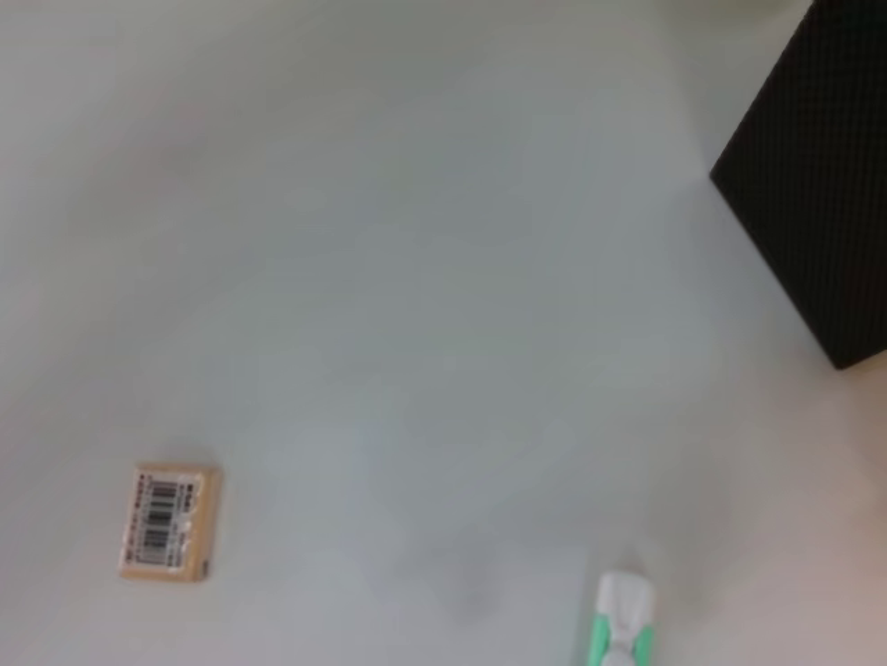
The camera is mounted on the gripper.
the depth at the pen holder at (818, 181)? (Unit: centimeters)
Close to 20.6 centimeters.
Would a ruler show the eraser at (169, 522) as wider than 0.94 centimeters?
yes
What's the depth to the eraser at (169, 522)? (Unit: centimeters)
23.5 centimeters or so.
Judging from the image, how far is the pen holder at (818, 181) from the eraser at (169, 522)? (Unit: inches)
Approximately 7.5 inches.
